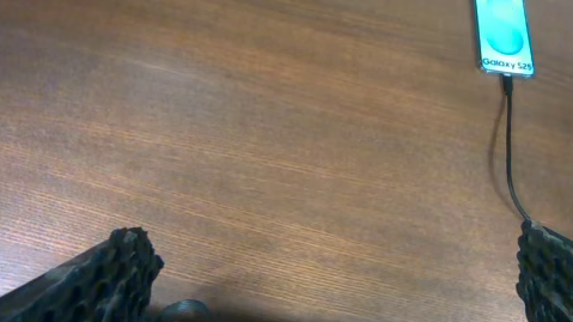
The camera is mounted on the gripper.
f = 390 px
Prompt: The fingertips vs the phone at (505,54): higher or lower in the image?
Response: lower

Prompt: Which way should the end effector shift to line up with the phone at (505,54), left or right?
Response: right

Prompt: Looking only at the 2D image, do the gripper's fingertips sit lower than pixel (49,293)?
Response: no

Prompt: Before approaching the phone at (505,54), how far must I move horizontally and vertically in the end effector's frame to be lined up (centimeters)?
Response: right 20.3, then down 7.6

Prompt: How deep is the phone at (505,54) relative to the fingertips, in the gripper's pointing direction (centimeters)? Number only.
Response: 39.0

